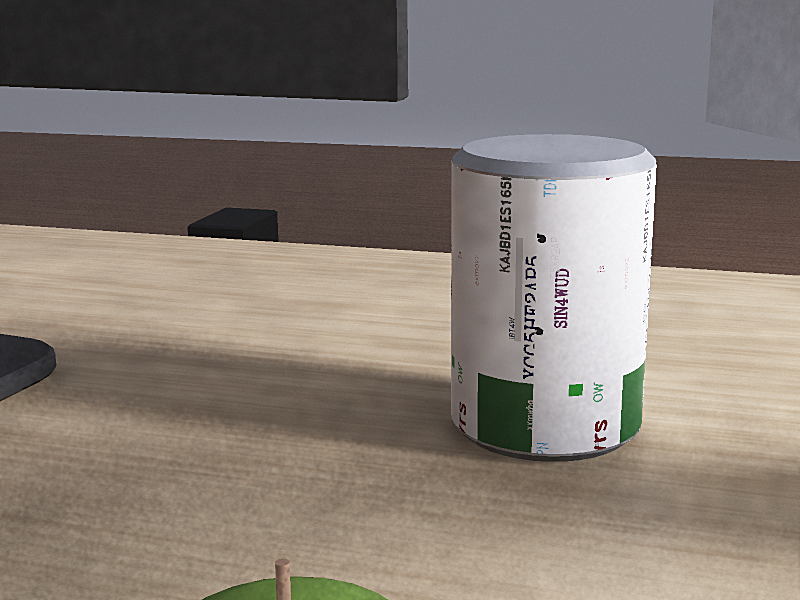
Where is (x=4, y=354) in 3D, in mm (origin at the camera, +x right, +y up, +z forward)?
(-176, -24, 498)

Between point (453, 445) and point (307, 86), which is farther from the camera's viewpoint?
point (453, 445)

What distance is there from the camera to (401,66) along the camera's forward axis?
12.71 inches

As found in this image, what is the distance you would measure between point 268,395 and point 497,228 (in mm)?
141

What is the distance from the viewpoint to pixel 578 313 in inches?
15.29

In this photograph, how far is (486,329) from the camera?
0.401 meters

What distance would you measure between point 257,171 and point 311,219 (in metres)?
0.915

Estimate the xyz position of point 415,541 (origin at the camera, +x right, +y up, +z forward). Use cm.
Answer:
(0.5, -7.6, 35.4)

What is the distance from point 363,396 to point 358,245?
2.765 m

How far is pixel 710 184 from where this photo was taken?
4.046 meters

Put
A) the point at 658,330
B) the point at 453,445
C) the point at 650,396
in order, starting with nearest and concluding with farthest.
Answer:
the point at 453,445 → the point at 650,396 → the point at 658,330

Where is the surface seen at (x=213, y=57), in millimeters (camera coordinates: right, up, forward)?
(-57, 74, 343)

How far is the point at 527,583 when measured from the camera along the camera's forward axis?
329 millimetres

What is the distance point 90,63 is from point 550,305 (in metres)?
0.173

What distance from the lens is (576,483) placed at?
392 millimetres

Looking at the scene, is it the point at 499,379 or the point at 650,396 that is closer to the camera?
the point at 499,379

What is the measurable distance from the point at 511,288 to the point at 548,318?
17 mm

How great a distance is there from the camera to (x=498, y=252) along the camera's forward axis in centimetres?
38.9

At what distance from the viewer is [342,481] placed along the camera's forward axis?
0.395m

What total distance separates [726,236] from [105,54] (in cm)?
311.3

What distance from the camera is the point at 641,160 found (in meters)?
0.390

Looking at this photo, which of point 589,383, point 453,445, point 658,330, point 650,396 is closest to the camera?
point 589,383

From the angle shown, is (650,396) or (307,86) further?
(650,396)
